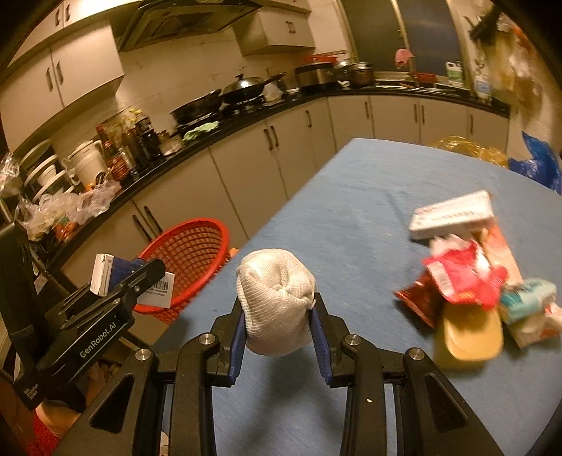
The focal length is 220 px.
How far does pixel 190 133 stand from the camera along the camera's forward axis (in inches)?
32.76

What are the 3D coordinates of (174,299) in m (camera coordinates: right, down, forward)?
(-0.129, 0.072, 0.241)

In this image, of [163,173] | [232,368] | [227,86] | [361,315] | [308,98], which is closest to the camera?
[232,368]

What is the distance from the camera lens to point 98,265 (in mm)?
128

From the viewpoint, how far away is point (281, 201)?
1.321 meters

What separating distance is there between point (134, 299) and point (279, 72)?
2220mm

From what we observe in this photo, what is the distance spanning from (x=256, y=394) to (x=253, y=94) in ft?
4.816

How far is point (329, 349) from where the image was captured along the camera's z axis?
0.233 feet

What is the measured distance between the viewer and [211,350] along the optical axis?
71 mm

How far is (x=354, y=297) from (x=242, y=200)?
0.947m

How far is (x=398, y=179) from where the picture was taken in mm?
330

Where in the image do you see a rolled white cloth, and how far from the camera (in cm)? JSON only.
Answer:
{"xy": [276, 302], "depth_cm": 9.4}

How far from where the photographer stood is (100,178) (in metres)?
0.651

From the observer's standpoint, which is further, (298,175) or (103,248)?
(298,175)

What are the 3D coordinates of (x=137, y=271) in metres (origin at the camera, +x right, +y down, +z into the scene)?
(-0.113, 0.024, 0.148)

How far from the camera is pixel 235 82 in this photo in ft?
3.618

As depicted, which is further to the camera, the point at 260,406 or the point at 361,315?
the point at 361,315

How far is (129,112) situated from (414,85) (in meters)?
1.971
